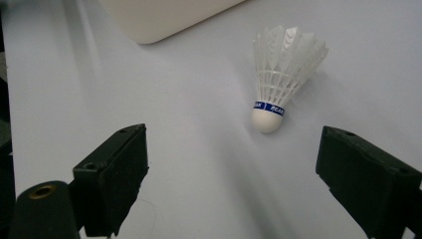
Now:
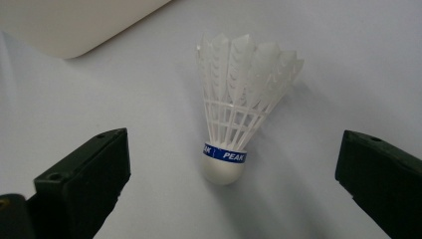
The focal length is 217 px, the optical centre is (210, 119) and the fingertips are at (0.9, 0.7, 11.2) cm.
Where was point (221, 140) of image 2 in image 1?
[269, 98]
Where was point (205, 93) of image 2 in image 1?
[260, 66]
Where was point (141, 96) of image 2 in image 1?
[201, 75]
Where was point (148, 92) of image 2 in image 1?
[207, 72]
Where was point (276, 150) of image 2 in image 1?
[303, 115]
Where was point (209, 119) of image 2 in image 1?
[261, 85]
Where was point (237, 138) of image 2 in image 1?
[280, 97]
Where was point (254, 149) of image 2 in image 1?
[287, 114]
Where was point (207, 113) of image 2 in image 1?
[260, 80]
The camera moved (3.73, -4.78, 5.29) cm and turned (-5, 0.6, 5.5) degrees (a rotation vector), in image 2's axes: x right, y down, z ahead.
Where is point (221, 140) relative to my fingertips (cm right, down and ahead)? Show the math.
In image 1: (269, 98)
Lens distortion: small
With the camera's turn undone = (269, 98) rotated by (5, -0.6, -5.5) degrees = (264, 73)
Shift in y = 73 - 140 = -67 px
Pixels from centre = 73 - 119 = -46 px
Depth = (focal length * move down - pixels from centre * move ahead) / shift = (217 * (-4.78) - (-46) * 5.29) / (-67) = (-1037.26 - (-243.34)) / (-67) = -793.92 / (-67) = 11.8 cm
Right of the camera = (x - centre x) * depth / focal length = (221 - 210) * 11.8 / 217 = 0.6 cm
Down from the camera = (y - centre y) * depth / focal length = (140 - 119) * 11.8 / 217 = 1.1 cm
From the fingertips = (right, down, depth) - fingertips = (0.6, 1.1, 11.8) - (0.9, 0.7, 11.2) = (-0.3, 0.4, 0.6) cm
If I closed now, would that point be between the fingertips? yes
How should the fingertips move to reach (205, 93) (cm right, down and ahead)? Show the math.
In image 1: (260, 66)
Lens distortion: small
With the camera's turn undone = (260, 66) rotated by (5, -0.6, -5.5) degrees = (253, 41)
Shift in y = 41 - 93 = -52 px
Pixels from centre = 41 - 119 = -78 px
Depth = (focal length * move down - pixels from centre * move ahead) / shift = (217 * (-4.78) - (-78) * 5.29) / (-52) = (-1037.26 - (-412.62)) / (-52) = -624.64 / (-52) = 12.0 cm
Right of the camera = (x - centre x) * depth / focal length = (205 - 210) * 12.0 / 217 = -0.3 cm
Down from the camera = (y - centre y) * depth / focal length = (93 - 119) * 12.0 / 217 = -1.4 cm
From the fingertips = (right, down, depth) - fingertips = (-0.3, -1.4, 12.0) - (0.9, 0.7, 11.2) = (-1.2, -2.1, 0.8) cm
If I closed now, would that point be between the fingertips? maybe
